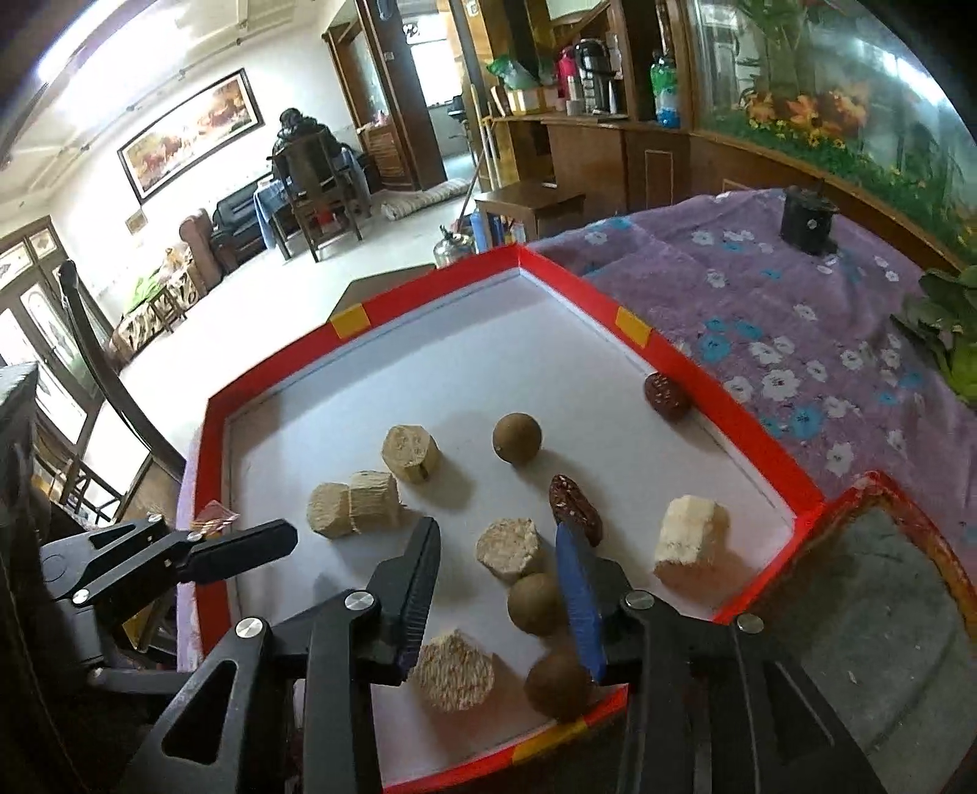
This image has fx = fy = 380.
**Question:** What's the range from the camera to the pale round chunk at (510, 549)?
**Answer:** Its depth is about 13.3 centimeters.

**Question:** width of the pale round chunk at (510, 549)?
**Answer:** I'd estimate 2.3 centimeters.

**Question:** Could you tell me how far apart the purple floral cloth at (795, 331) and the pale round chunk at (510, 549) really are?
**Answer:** 24.4 centimeters

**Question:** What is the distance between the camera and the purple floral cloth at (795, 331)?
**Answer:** Roughly 19.4 centimeters.

